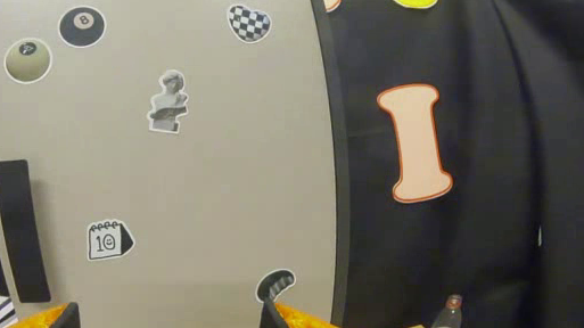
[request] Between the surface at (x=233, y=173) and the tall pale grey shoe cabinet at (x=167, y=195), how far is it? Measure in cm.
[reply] 6.6 cm
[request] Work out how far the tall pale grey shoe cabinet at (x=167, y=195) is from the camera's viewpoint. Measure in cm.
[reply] 31.5 cm
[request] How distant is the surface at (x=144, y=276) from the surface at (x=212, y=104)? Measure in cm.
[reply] 19.2 cm
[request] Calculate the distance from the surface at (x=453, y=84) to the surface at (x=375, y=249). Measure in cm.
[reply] 51.7 cm
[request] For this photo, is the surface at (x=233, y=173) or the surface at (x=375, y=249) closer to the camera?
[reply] the surface at (x=233, y=173)
